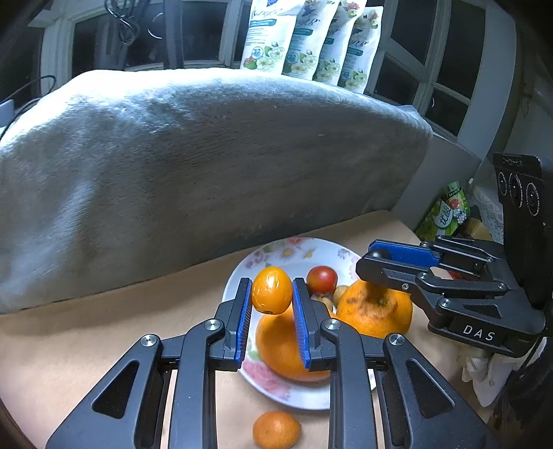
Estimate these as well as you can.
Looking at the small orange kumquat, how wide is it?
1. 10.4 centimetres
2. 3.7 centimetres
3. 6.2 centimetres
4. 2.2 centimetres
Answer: 4
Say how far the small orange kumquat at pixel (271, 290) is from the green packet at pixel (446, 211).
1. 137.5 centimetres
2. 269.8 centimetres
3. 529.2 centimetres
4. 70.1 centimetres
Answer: 4
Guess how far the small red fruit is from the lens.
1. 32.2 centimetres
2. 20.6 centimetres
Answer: 2
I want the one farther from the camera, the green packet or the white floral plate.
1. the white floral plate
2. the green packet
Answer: 2
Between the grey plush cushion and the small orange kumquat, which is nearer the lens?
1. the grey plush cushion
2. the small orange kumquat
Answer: 2
